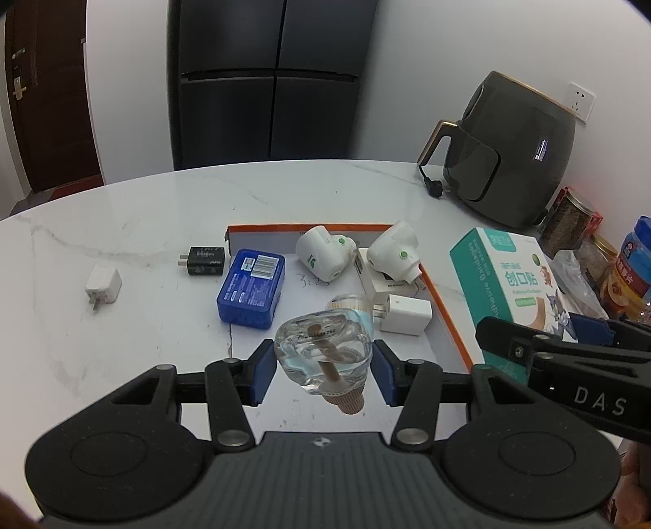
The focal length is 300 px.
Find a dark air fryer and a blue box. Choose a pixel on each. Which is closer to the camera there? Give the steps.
Dark air fryer: pixel (508, 154), depth: about 45.5 cm
Blue box: pixel (250, 293), depth: about 30.7 cm
Comparison: 30.7 < 45.5
Answer: blue box
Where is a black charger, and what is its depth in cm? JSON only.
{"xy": [203, 261], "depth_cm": 34.9}
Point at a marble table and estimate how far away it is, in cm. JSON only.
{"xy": [122, 345], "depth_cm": 27.3}
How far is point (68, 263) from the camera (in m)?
0.333
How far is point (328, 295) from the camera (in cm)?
36.5
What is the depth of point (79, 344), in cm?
26.0
